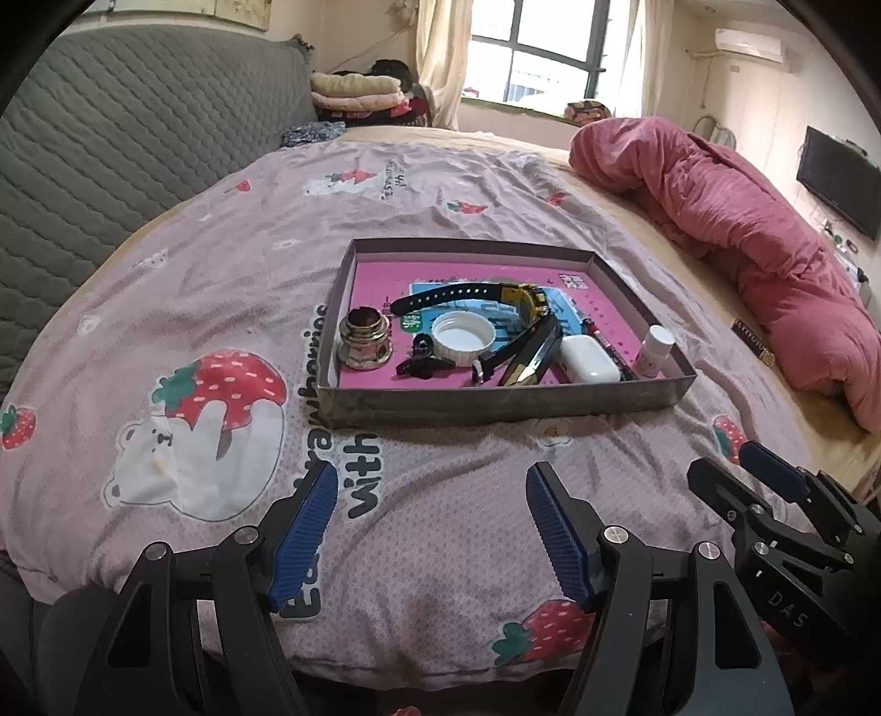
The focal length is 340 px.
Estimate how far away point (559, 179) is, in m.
0.669
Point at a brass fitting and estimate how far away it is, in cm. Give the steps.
Position in the image: (363, 337)
Opposite edges: (365, 306), (365, 370)
Span in the image = 370 − 306 = 64 px
True span ≈ 4.8 cm
Depth = focal length × true span / span in the image = 340 × 4.8 / 64 = 25.5 cm
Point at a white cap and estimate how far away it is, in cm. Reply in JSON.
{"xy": [464, 337], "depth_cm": 26.7}
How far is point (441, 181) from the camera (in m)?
0.618
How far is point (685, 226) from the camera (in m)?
0.594
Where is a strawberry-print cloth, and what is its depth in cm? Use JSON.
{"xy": [276, 275], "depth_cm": 33.6}
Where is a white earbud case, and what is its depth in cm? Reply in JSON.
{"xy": [588, 360], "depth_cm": 24.6}
